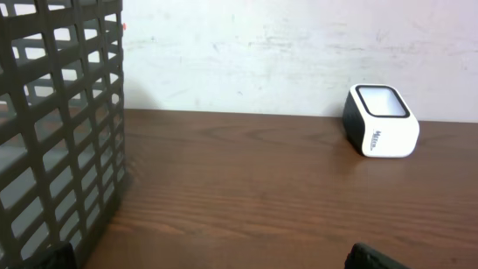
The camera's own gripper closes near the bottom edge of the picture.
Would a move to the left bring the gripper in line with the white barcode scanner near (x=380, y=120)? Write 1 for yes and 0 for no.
0
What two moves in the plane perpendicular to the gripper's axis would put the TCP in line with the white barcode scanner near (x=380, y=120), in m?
right 0.265 and down 0.067
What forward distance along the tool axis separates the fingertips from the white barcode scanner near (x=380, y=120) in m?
0.348
